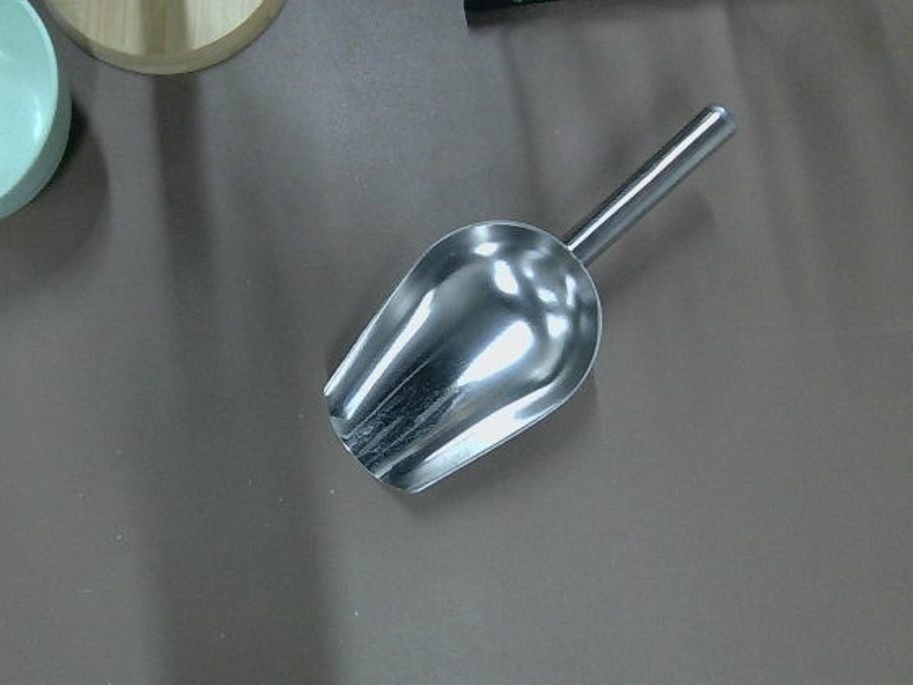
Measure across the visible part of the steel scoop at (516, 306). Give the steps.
Physical span: about 23.7 cm
Endpoints: (360, 462), (717, 106)
Apparent span = sqrt((717 - 360)^2 + (462 - 106)^2) = 504 px
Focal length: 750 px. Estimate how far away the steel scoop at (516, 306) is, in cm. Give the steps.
Depth = focal length * physical span / apparent span = 750 * 23.7 / 504 = 35.3 cm
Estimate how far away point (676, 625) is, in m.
0.38
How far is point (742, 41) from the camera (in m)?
0.40
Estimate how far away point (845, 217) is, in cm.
39.0
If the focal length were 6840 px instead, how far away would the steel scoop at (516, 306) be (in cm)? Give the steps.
Depth = focal length * physical span / apparent span = 6840 * 23.7 / 504 = 321.6 cm
